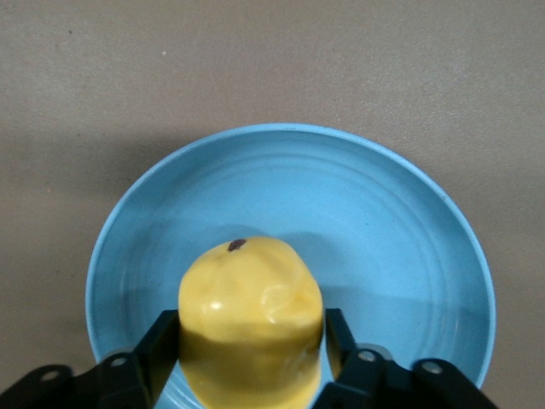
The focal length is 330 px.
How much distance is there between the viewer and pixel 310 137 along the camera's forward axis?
147 mm

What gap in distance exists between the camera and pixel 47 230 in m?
0.185

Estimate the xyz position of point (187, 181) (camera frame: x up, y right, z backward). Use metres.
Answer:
(0.012, -0.042, -0.158)

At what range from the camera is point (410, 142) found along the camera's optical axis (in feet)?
0.524

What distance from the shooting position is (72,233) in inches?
7.24

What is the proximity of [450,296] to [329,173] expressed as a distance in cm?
8.3

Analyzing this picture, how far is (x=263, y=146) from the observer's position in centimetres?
15.3

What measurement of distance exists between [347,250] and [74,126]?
6.14 inches

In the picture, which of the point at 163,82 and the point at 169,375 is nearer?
the point at 169,375

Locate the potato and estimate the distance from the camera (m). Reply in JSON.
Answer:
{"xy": [251, 316], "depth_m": 0.125}

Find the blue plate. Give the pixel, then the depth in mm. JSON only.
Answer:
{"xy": [341, 214], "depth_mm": 162}

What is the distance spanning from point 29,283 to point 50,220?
0.142ft

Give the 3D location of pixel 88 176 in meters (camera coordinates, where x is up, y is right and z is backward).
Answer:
(0.016, -0.101, -0.176)

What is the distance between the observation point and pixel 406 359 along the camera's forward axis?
0.557ft

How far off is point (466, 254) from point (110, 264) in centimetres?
17.0

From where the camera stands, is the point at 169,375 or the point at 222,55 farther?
the point at 222,55

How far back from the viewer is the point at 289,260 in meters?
0.139

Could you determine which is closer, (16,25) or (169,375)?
(169,375)

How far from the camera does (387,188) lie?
0.500 feet
